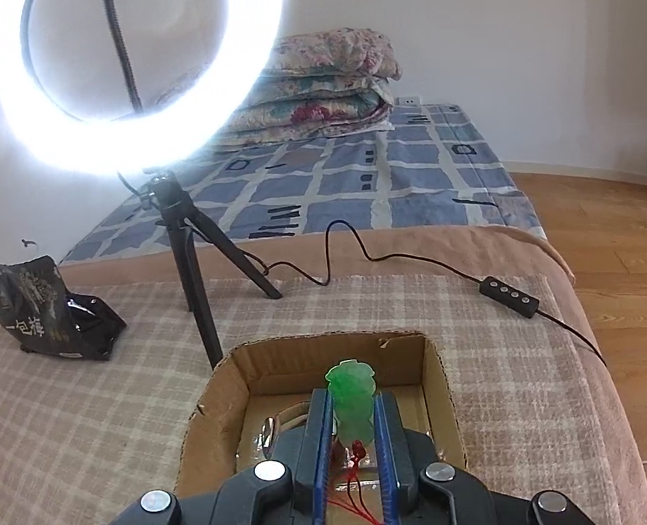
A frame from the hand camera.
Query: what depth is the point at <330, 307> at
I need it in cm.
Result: ~40.3 centimetres
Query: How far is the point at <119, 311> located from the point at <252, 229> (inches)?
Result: ~10.5 inches
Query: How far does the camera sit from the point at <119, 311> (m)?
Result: ~0.470 metres
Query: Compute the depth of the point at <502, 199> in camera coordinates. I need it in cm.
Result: ~58.5 centimetres
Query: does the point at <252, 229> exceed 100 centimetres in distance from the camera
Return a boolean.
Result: False
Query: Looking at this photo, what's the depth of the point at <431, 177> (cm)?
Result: ~71.7 centimetres
